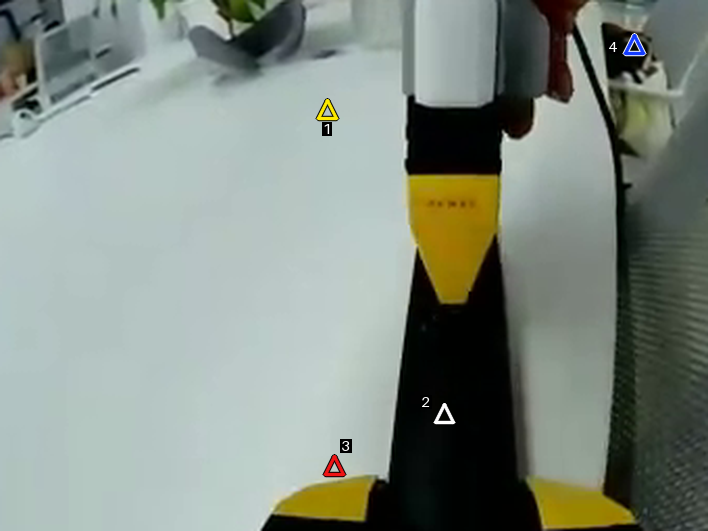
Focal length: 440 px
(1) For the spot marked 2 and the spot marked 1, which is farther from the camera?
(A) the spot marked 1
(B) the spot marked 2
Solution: A
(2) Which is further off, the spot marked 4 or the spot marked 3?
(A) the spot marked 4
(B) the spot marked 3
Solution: A
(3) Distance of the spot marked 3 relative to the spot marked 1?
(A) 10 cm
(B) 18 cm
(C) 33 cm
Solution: C
